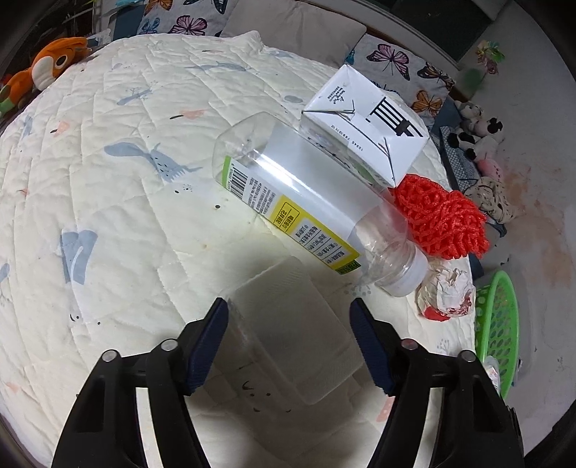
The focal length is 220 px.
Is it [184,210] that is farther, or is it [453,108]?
[453,108]

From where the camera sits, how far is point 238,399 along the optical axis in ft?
0.335

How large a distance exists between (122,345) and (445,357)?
0.163 metres

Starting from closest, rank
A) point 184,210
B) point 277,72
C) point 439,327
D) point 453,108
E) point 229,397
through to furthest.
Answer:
point 229,397 → point 184,210 → point 439,327 → point 277,72 → point 453,108

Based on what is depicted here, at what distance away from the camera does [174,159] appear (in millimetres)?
149

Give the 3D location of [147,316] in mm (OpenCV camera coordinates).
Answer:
(-80, 41, 105)

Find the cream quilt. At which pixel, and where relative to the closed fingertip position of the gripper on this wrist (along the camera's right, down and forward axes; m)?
[126, 179], offset (-0.122, -0.084, 0.000)

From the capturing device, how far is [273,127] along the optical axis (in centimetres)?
13.9

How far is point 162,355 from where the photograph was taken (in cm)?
6.4

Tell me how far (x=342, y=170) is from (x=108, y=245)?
0.556ft

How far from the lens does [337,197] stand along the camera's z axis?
16.4 centimetres

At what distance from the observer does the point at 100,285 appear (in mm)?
100

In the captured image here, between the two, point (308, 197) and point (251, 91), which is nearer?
point (308, 197)

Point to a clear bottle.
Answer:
(306,194)

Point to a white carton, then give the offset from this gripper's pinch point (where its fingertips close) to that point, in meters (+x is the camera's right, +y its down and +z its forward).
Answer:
[367, 122], offset (0.041, -0.098, -0.035)

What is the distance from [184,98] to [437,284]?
0.294 meters

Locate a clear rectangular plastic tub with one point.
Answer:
(291, 324)

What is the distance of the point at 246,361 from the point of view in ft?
0.371

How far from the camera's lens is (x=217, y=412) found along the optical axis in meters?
0.095

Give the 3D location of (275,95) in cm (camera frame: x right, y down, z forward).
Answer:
(-1.4, -18.0, 22.3)

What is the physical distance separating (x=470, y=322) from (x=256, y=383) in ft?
0.814
